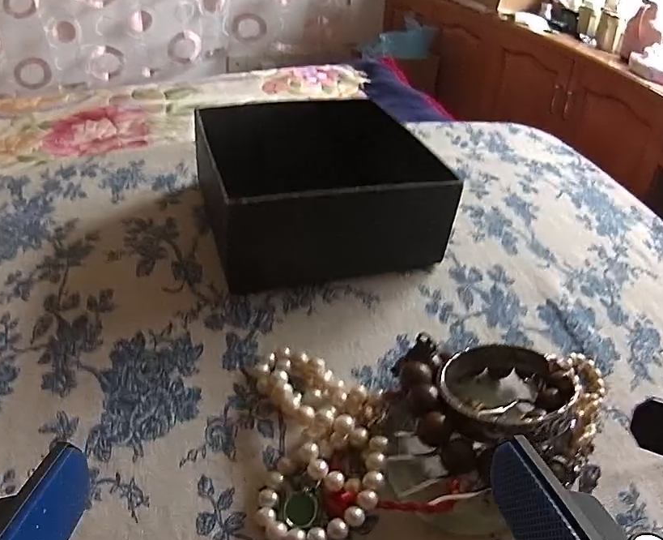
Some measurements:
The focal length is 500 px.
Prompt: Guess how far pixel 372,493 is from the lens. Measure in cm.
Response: Estimated at 16.3cm.

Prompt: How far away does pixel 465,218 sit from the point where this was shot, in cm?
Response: Roughly 34.2cm from the viewpoint.

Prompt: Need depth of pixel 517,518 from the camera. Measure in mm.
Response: I'd estimate 93mm.

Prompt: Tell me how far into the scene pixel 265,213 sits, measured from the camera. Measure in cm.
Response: Maybe 22.9cm.

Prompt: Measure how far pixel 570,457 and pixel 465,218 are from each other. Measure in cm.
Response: Looks like 19.8cm.

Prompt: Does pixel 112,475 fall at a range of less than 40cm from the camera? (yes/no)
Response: yes

